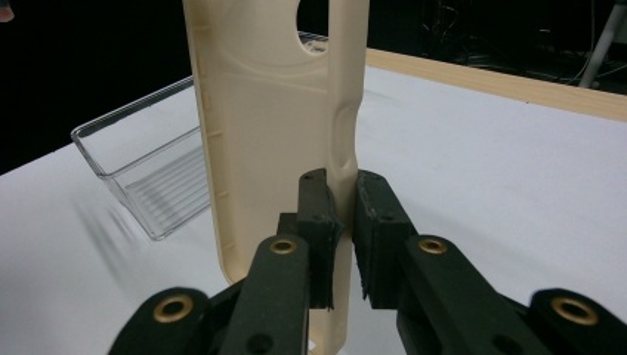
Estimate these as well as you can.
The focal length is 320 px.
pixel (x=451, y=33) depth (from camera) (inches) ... 69.9
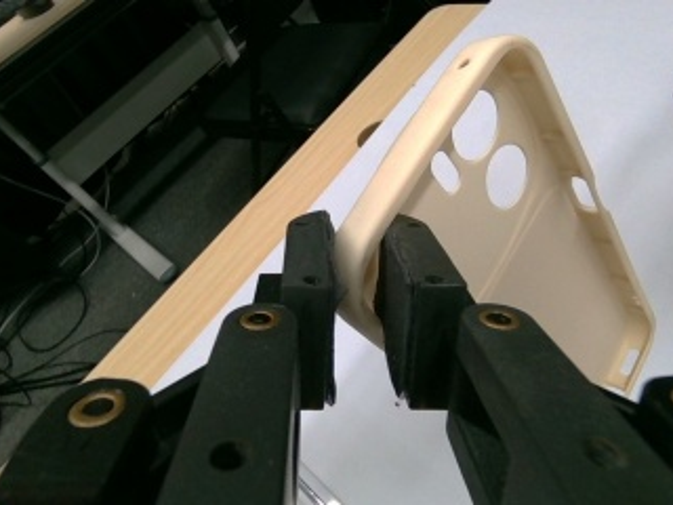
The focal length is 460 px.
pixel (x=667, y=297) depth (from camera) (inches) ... 10.8
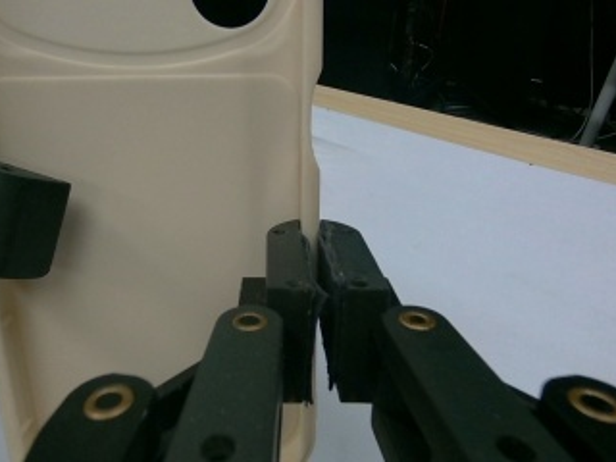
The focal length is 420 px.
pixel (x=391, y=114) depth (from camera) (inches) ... 18.8
